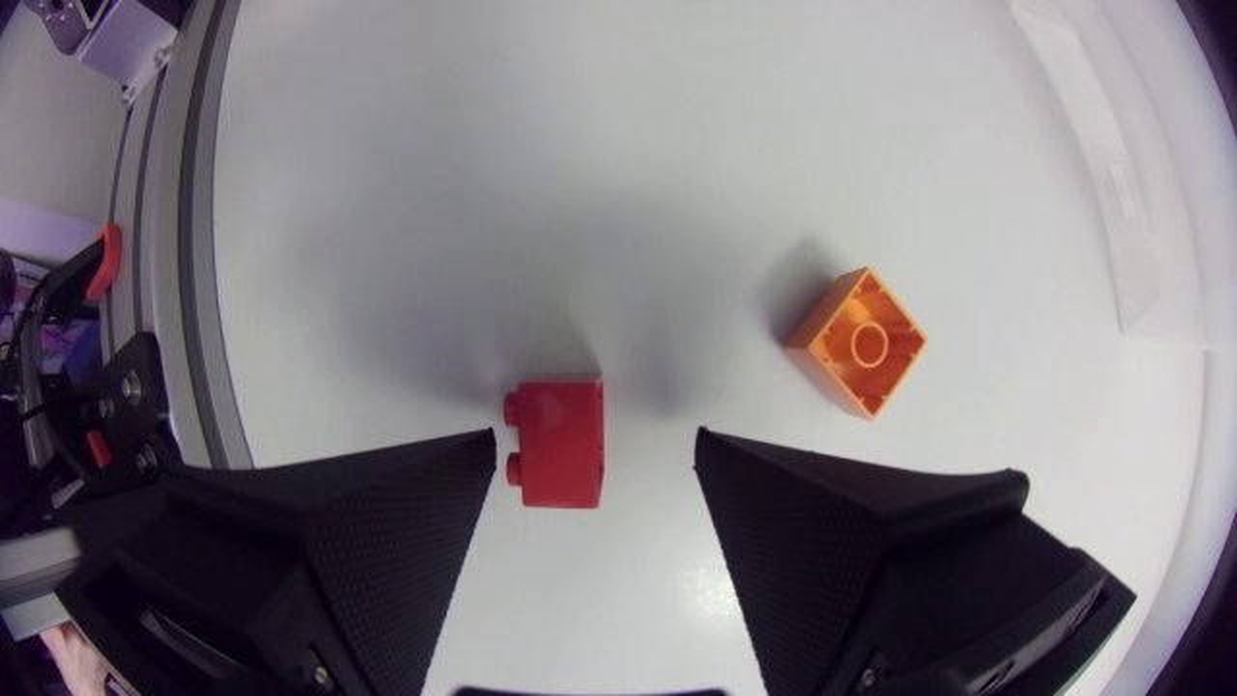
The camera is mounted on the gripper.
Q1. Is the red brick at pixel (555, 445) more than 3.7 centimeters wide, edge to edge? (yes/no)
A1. No.

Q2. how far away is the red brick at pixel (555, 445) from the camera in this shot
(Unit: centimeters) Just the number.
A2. 10.2

